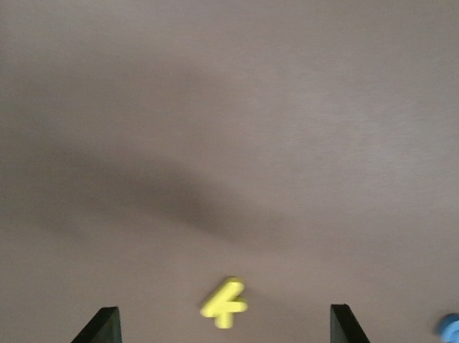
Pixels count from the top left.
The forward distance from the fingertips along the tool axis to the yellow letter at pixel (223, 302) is 0.08 m.
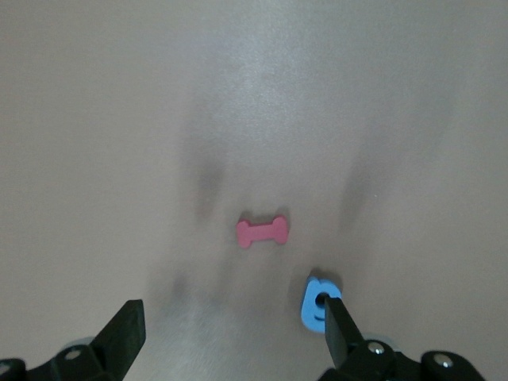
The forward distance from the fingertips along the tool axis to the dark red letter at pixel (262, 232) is 0.04 m.
